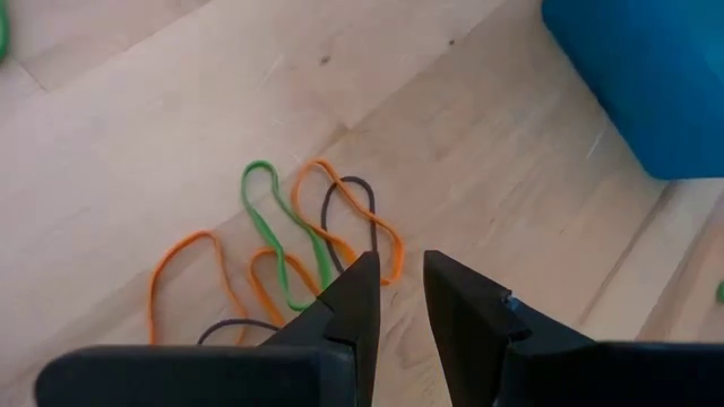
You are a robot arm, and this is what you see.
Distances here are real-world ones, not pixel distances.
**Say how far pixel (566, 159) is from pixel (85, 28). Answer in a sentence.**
That's roughly 282 millimeters.

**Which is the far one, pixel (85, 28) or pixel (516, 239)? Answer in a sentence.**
Pixel (516, 239) is farther.

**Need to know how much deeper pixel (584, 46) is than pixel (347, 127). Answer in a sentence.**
The gap is 46 millimeters.

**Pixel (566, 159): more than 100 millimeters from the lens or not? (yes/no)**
yes

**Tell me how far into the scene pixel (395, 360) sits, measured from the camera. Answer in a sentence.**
I'd estimate 194 millimeters.

